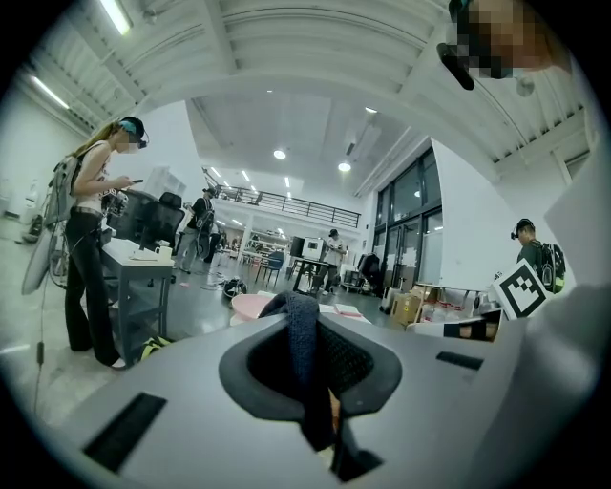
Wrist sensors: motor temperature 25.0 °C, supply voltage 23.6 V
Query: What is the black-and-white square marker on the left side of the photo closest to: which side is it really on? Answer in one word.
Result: Right
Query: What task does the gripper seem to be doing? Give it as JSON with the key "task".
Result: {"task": "handling a dark blue cloth"}
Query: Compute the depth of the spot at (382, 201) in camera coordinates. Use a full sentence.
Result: The z-distance from the camera to the spot at (382, 201) is 5.76 meters.
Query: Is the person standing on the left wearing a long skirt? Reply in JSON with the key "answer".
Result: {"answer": "no"}
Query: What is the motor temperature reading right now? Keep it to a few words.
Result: 25.0 °C
